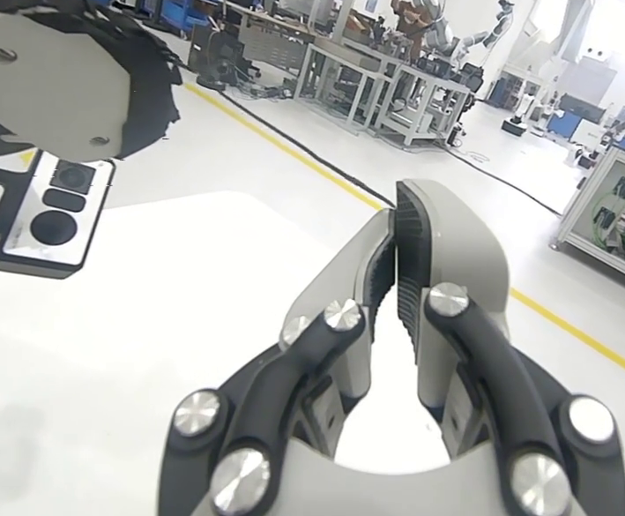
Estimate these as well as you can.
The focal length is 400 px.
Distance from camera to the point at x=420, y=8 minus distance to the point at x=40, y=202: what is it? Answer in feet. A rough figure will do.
The offset in depth of the point at x=420, y=8 relative to the point at x=40, y=202 is 10 ft.

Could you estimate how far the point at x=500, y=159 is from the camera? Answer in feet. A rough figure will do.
Seen from the camera, the point at x=500, y=159 lies at a depth of 16 ft.

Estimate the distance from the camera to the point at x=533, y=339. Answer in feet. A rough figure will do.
By my estimate, the point at x=533, y=339 is 6 ft from the camera.

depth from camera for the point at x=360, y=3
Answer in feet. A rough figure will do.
From the lens, the point at x=360, y=3 is about 15 ft away.

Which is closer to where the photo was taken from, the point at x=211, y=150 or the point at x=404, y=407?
Of the point at x=211, y=150 and the point at x=404, y=407, the camera is closer to the point at x=404, y=407.

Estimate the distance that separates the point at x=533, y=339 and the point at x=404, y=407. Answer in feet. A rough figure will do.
The point at x=404, y=407 lies at a distance from the point at x=533, y=339 of about 6 ft.

